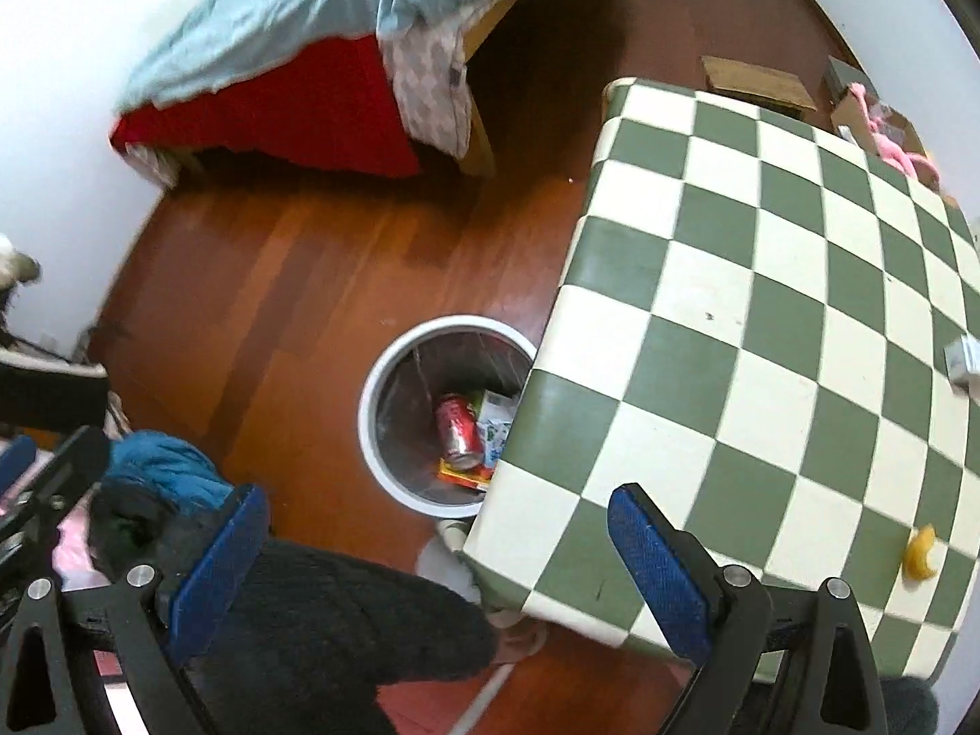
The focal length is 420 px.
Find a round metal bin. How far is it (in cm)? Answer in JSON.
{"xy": [373, 382], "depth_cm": 52.8}
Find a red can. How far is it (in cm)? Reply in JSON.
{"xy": [458, 424], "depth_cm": 61.2}
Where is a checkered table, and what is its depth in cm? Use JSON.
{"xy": [778, 279], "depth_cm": 25.6}
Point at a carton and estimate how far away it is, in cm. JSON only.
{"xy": [497, 424], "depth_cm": 62.9}
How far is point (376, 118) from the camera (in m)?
0.75
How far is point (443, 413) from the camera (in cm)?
63.2
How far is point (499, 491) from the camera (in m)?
0.29
